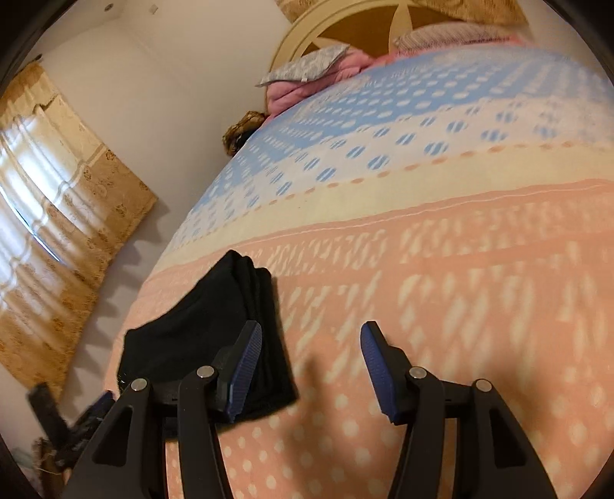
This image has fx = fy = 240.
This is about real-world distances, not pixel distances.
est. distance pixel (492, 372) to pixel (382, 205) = 16.9 cm
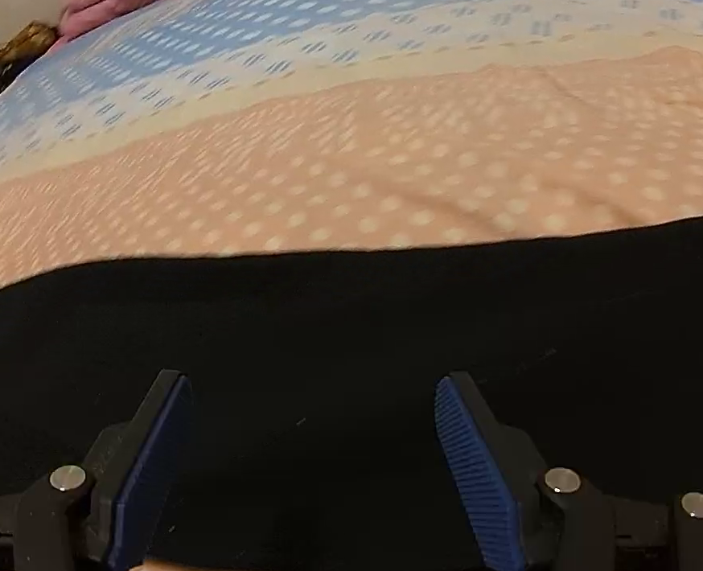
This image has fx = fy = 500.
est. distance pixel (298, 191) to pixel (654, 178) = 19.5 cm
